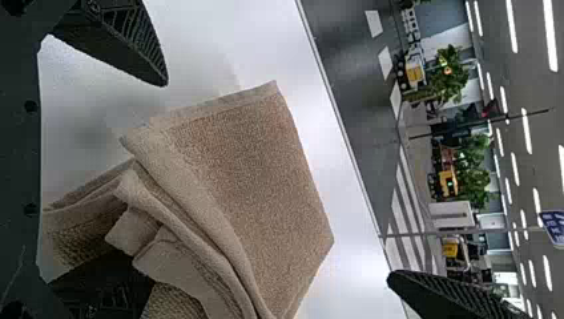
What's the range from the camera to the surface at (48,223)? 0.5 ft
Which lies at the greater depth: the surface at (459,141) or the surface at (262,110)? the surface at (459,141)
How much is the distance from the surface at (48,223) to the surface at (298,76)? 1.2 ft
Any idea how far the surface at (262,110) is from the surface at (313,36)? 9.8 ft
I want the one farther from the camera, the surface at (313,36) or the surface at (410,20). the surface at (410,20)
